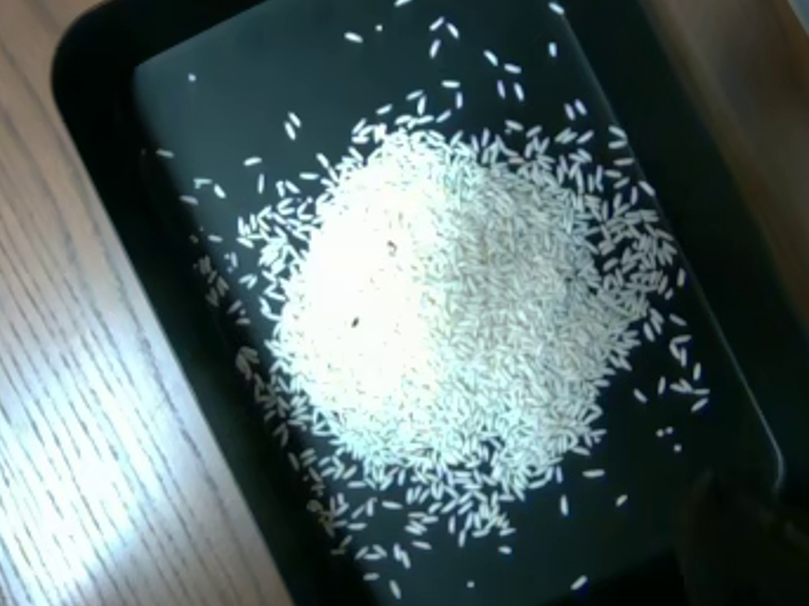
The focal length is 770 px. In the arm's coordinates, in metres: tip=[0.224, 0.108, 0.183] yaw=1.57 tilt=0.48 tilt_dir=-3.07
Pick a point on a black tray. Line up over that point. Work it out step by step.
Black tray: pixel (208, 53)
Spot straight below the gripper: (327, 348)
Error right in the picture ≈ -0.046 m
Error up in the picture ≈ 0.110 m
Picture right, in the arm's axes = (cos(yaw), sin(yaw)) = (cos(1.57), sin(1.57)) = (0.001, 1.000)
Picture up, in the arm's axes = (-sin(yaw), cos(yaw)) = (-1.000, 0.001)
Move = error right * picture right + error up * picture up = -0.046 * (0.001, 1.000) + 0.110 * (-1.000, 0.001) = (-0.110, -0.046) m
Goal = tip + move = (0.224, 0.108) + (-0.110, -0.046) = (0.114, 0.062) m
Length of the move = sqrt((-0.110)^2 + (-0.046)^2) = 0.119 m
Lined up before the move (within 0.02 m)? 0.119 >= 0.02, so no
